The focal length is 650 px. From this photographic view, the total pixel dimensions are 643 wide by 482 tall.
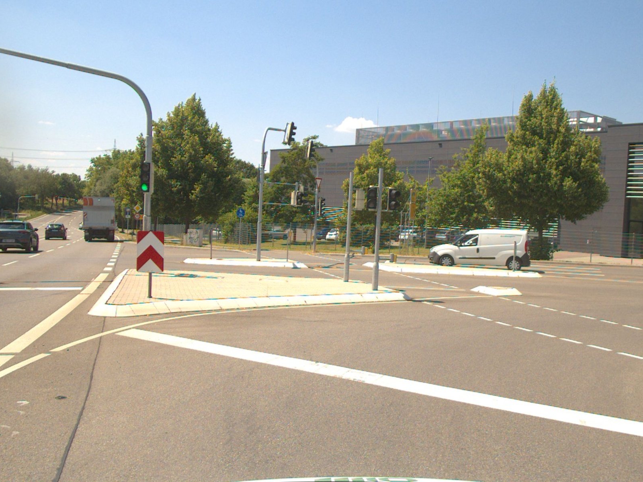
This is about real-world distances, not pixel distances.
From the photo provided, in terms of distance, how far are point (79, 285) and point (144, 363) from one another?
976 cm

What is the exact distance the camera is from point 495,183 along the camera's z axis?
3777 cm

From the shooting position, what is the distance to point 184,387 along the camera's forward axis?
6.34 metres

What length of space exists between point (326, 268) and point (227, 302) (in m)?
14.3

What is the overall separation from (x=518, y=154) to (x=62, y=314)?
102 feet

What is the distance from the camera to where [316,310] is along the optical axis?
43.8 feet

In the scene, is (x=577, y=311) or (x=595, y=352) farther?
(x=577, y=311)

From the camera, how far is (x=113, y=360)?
24.6ft

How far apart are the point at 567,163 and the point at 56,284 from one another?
1148 inches

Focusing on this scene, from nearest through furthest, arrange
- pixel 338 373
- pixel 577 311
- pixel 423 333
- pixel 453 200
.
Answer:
pixel 338 373, pixel 423 333, pixel 577 311, pixel 453 200

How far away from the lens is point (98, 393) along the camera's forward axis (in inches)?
235

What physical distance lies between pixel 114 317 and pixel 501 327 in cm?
708

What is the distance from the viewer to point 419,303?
1626cm

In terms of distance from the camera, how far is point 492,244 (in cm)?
2999

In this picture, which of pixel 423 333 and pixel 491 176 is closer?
pixel 423 333

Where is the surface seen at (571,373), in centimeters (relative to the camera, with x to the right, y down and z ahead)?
(306, 155, 790)

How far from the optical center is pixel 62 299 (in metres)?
13.3

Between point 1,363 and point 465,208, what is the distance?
4523 centimetres

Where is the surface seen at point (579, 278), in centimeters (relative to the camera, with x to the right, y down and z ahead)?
(1073, 149, 2679)

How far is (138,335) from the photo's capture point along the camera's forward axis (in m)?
9.24

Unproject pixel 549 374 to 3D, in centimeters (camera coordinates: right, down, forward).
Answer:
(272, 152, 771)

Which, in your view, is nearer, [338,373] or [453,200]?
[338,373]

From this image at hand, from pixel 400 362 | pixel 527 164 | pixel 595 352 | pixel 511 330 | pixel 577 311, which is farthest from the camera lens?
pixel 527 164
